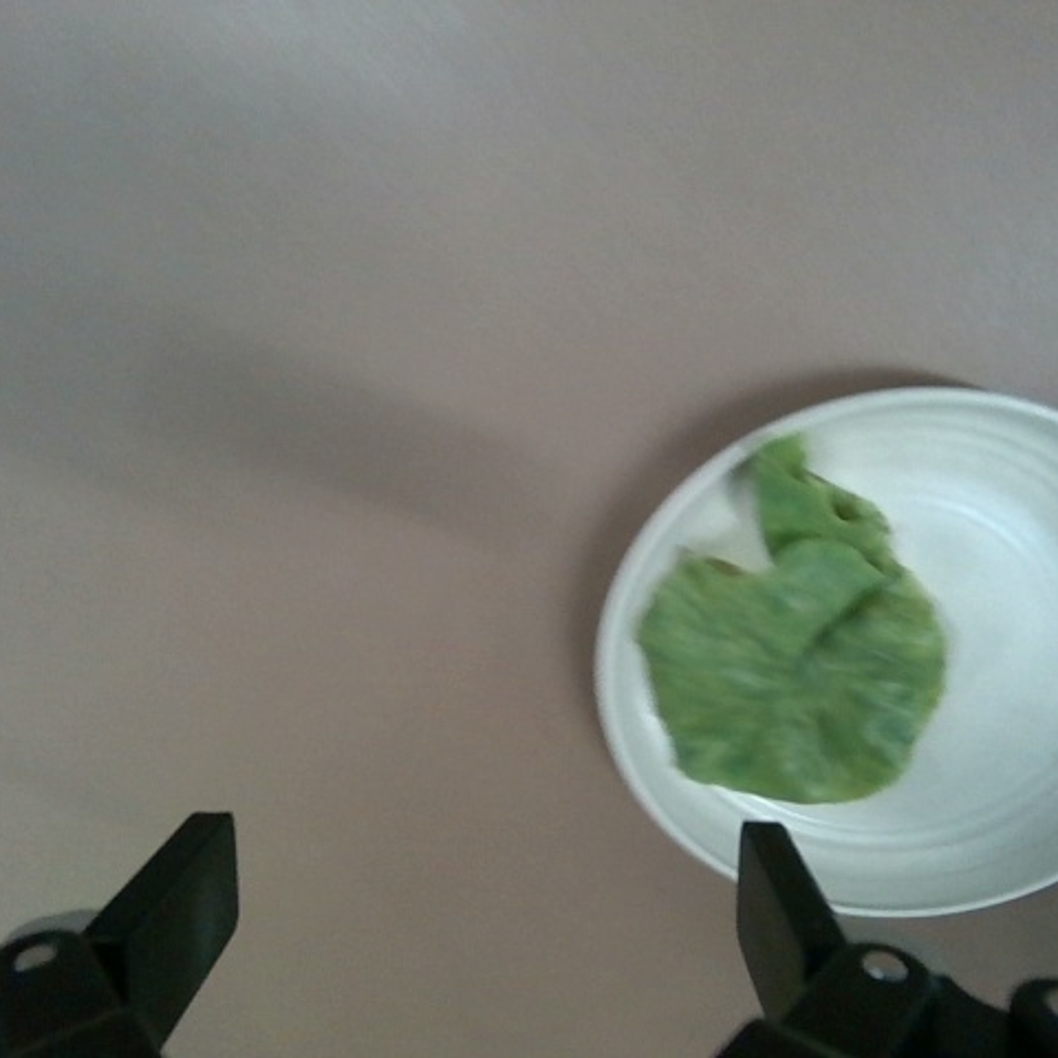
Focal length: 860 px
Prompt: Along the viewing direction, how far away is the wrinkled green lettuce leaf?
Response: ~29.6 cm

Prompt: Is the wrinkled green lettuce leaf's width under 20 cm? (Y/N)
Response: Y

